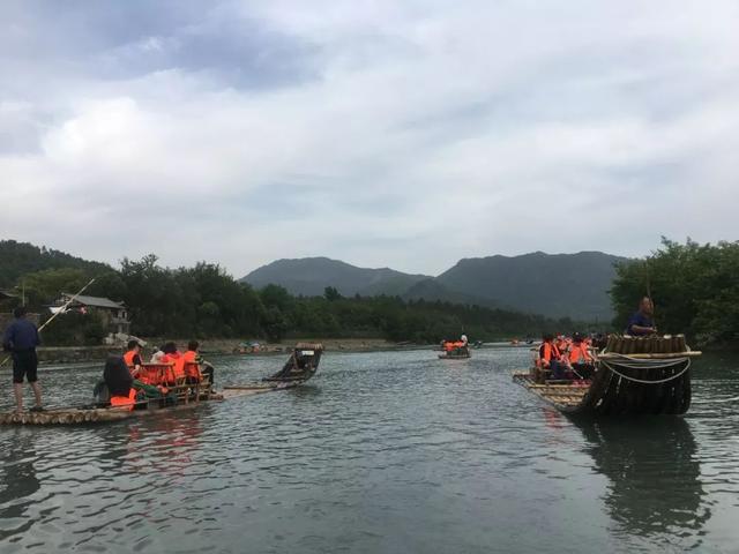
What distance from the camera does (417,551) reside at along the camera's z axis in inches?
287

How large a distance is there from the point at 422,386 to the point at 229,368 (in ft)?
88.8

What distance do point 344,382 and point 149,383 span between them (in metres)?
16.0

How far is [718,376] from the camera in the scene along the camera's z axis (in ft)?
104

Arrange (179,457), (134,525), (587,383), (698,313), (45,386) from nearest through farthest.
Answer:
1. (134,525)
2. (179,457)
3. (587,383)
4. (45,386)
5. (698,313)

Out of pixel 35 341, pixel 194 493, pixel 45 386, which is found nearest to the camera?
pixel 194 493

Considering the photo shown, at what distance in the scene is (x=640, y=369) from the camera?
15.3 m

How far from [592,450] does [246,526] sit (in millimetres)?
7688

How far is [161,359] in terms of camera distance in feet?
70.7

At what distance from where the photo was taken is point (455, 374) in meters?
41.3

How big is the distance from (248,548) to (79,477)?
5262 mm

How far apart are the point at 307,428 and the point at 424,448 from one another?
14.2 ft

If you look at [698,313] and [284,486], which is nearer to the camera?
[284,486]

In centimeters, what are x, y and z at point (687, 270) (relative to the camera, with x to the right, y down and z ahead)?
(3571, -71, 7069)

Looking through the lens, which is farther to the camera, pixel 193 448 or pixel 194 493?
pixel 193 448

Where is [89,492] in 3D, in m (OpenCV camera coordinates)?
(-4.49, 3.45, 10.09)

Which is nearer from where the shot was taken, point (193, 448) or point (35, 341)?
point (193, 448)

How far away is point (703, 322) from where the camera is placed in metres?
61.9

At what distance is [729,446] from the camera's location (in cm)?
1308

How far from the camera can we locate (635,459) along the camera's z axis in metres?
11.9

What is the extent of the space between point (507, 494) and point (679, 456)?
4539 mm

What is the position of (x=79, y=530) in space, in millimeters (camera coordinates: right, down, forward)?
(-3772, 3292, 8180)

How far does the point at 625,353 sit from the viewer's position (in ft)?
49.1
